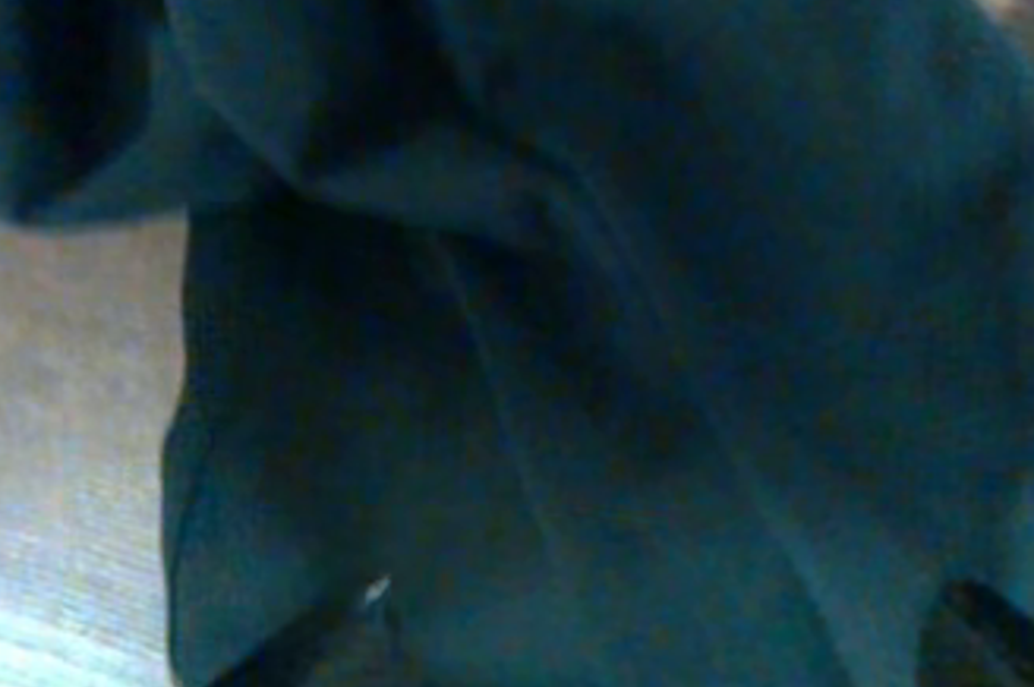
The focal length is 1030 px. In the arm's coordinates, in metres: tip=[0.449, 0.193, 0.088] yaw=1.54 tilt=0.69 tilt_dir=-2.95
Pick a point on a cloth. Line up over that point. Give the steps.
Cloth: pixel (701, 354)
Spot straight below the gripper: (743, 585)
Offset right in the image ~ -0.006 m
Offset up in the image ~ 0.038 m
Image right, in the arm's axes = (cos(yaw), sin(yaw)) = (cos(1.54), sin(1.54)) = (0.031, 1.000)
Image up, in the arm's axes = (-sin(yaw), cos(yaw)) = (-1.000, 0.031)
Move = offset right * image right + offset up * image up = -0.006 * (0.031, 1.000) + 0.038 * (-1.000, 0.031) = (-0.038, -0.005) m
New position = tip + move = (0.449, 0.193) + (-0.038, -0.005) = (0.411, 0.188) m
Length of the move = sqrt((-0.038)**2 + (-0.005)**2) = 0.038 m
Lined up already (within 0.02 m)? 0.038 >= 0.02, so no
